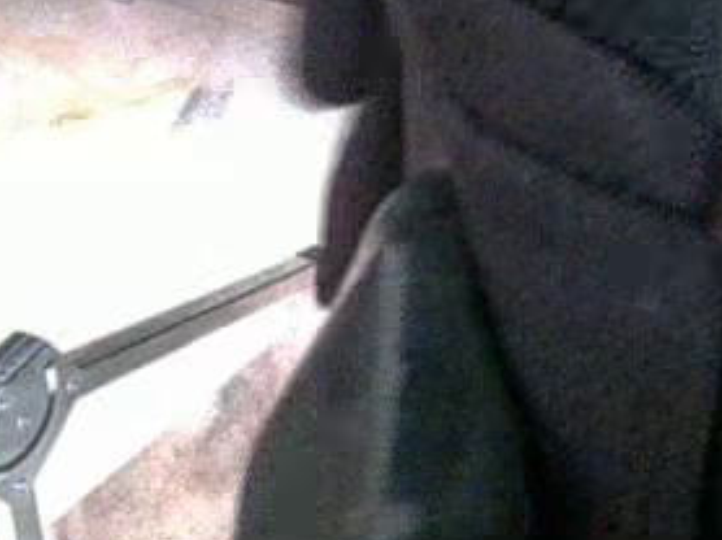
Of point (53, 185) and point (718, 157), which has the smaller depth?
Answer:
point (718, 157)
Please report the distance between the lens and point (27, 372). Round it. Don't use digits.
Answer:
twenty-one inches
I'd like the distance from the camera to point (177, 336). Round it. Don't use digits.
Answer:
twenty-six inches
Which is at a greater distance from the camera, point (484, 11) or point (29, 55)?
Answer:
point (29, 55)
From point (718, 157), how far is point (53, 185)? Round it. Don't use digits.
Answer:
thirty-seven inches
